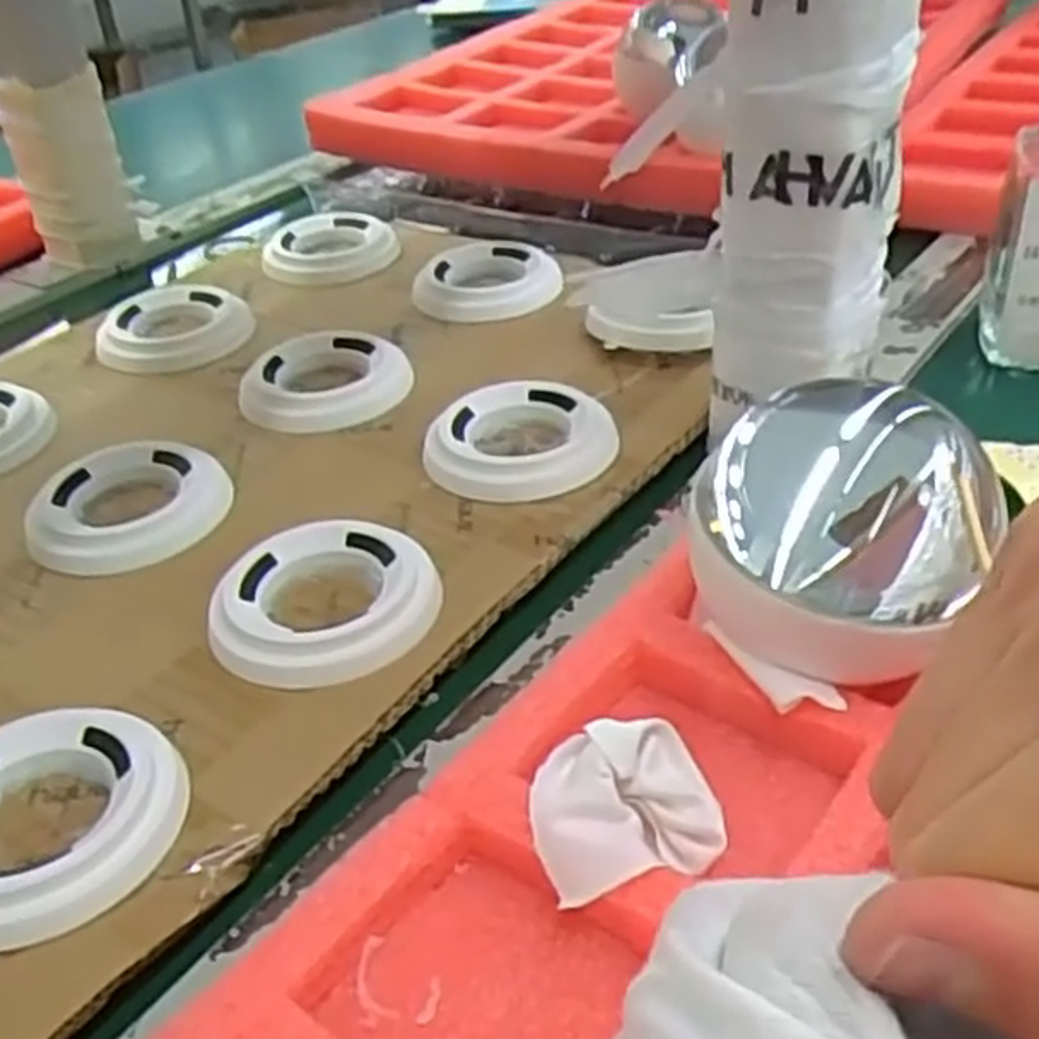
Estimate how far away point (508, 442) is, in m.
0.406
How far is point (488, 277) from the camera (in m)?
0.529
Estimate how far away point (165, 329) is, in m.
0.511
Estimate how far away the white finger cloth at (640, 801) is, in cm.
24.9
